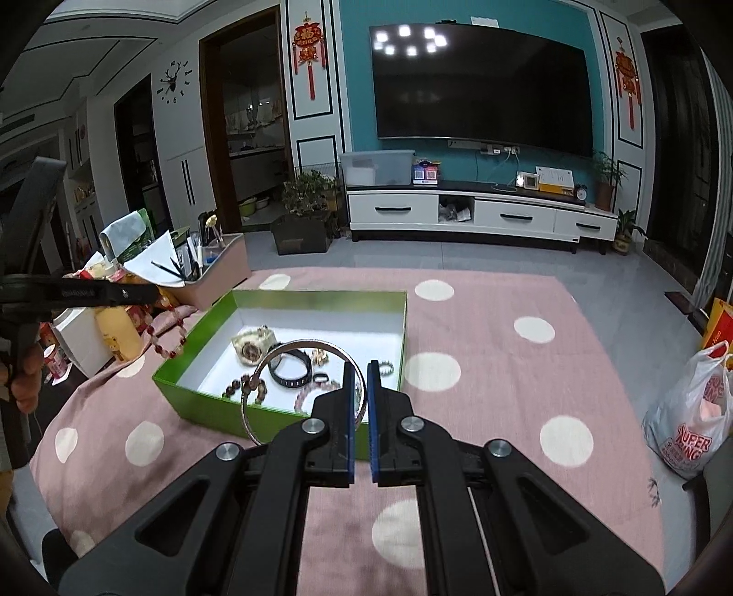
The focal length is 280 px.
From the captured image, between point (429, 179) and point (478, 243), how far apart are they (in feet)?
1.817

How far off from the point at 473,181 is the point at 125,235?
205.9 cm

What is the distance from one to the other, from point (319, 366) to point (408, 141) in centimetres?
193.4

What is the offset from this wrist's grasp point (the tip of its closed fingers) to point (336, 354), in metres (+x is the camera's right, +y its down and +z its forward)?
(-0.014, -0.008, 0.012)

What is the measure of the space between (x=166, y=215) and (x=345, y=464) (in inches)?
139.20

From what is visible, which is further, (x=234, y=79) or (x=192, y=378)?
(x=234, y=79)

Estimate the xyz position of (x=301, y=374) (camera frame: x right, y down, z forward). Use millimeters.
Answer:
(-80, 100, 350)

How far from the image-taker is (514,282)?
1.652 ft

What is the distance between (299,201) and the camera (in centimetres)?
195.2

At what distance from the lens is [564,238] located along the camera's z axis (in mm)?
1587

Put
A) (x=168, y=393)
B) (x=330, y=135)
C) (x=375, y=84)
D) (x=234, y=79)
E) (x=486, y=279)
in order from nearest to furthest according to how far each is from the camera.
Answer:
1. (x=168, y=393)
2. (x=486, y=279)
3. (x=375, y=84)
4. (x=330, y=135)
5. (x=234, y=79)

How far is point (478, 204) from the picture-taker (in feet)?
5.383

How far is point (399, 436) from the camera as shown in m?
0.074

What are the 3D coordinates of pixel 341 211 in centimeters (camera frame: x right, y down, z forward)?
(-15.4, -63.9, 202.6)

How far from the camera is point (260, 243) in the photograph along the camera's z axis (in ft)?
7.321

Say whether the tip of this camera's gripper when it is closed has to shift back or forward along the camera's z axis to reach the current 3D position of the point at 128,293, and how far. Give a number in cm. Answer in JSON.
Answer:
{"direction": "forward", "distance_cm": 3.8}

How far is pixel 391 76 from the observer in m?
1.529

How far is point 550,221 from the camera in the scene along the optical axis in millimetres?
1559

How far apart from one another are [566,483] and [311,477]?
0.906 ft

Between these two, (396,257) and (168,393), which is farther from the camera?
(396,257)

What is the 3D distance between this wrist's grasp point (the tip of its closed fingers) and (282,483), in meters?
0.080

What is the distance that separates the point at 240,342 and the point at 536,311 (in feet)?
1.540

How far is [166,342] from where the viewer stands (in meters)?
0.422

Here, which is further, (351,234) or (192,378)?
(351,234)

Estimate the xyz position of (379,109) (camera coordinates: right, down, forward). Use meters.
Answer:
(0.120, -1.336, 1.680)

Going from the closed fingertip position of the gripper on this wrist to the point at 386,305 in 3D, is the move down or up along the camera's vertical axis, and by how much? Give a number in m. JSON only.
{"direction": "up", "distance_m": 0.026}

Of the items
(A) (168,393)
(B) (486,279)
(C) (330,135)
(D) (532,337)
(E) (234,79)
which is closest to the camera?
(A) (168,393)
